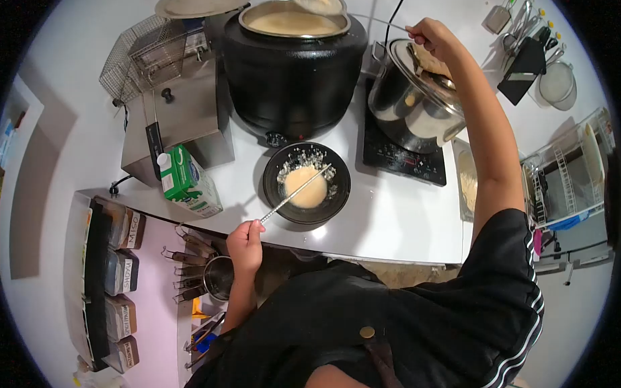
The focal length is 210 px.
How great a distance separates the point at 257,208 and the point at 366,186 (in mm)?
299

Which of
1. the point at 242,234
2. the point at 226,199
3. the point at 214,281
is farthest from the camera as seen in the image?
the point at 214,281

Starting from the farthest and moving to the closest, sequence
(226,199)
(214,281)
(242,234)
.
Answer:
(214,281) → (226,199) → (242,234)

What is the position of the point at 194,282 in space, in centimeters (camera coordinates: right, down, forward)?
(-31.3, 23.7, 45.3)

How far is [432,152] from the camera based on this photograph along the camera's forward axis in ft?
1.732

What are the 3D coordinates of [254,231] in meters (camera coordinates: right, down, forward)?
(-0.100, 0.067, 0.354)

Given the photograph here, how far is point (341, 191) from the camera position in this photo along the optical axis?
1.557 feet

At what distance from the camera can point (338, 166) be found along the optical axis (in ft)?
1.607

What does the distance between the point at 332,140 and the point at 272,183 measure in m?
0.228

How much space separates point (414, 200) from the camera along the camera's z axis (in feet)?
1.810

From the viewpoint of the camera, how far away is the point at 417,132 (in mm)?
511

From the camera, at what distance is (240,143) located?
0.536 m

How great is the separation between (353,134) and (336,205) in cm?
24.6

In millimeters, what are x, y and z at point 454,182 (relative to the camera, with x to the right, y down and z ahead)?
(493, -44, 579)

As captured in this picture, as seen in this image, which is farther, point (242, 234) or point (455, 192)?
point (455, 192)

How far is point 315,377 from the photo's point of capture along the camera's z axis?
0.137m

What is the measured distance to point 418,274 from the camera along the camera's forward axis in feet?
4.215

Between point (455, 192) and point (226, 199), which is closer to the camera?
point (226, 199)

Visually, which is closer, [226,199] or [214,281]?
[226,199]

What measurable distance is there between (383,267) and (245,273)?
3.909ft

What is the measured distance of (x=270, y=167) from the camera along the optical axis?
0.454 m

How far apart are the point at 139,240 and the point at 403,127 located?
0.835 m

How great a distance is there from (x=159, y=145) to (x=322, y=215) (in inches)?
15.42
